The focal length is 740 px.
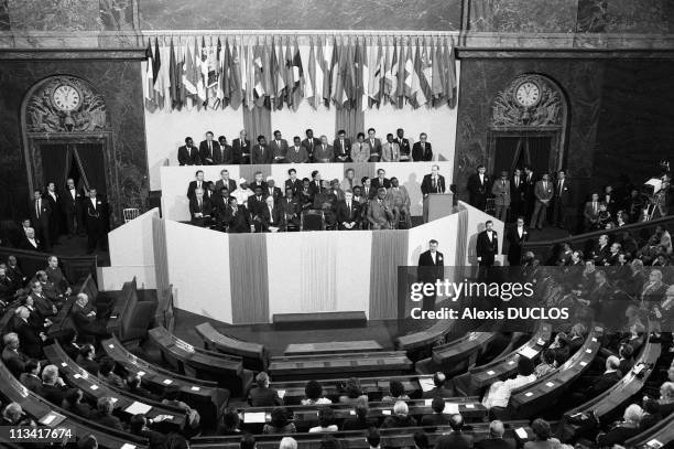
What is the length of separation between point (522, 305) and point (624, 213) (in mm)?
3948

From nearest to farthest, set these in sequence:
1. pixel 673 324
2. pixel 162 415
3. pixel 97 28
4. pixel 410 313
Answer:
pixel 162 415 < pixel 673 324 < pixel 410 313 < pixel 97 28

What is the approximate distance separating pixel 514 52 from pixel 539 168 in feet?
10.4

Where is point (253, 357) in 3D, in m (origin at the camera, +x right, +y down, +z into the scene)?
(-1.39, 2.23, 12.45)

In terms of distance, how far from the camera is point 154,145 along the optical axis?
18625 millimetres

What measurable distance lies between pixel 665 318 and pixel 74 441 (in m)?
8.73

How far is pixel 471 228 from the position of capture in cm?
1630

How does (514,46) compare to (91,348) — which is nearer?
(91,348)

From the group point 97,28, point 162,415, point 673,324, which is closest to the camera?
point 162,415

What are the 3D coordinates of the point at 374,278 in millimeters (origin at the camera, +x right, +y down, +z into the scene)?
(747, 1061, 14648)

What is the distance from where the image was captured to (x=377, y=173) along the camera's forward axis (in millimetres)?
17016

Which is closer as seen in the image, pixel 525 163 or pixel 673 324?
pixel 673 324

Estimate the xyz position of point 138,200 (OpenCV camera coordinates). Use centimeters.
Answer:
(-502, -61, 1880)

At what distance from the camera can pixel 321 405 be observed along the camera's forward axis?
9680 millimetres

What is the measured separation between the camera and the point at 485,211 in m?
18.5

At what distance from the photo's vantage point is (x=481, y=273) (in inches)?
616

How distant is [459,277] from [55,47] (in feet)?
35.2

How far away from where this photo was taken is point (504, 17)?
1845 cm

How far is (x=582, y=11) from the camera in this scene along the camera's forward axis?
1862 cm

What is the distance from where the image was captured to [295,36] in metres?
18.5

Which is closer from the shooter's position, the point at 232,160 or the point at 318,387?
the point at 318,387

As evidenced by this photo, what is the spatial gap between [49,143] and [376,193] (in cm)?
842

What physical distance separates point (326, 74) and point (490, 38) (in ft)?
13.8
